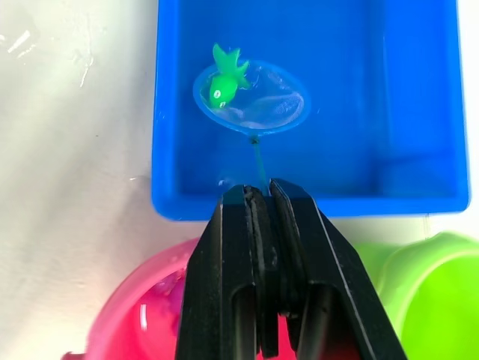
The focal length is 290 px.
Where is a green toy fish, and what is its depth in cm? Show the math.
Pixel: (225, 84)
Edges: (228, 103), (232, 51)
Size in pixels = sqrt((232 - 228)**2 + (103 - 51)**2) = 52 px
Physical size ~ 3.5 cm
Distance = focal length * physical size / size in pixels = 290 * 3.5 / 52 = 19.5 cm
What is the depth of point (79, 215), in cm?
18.5
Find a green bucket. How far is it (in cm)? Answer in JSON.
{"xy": [413, 277], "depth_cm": 14.2}
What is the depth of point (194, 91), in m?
0.187
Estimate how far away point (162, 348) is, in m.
0.189
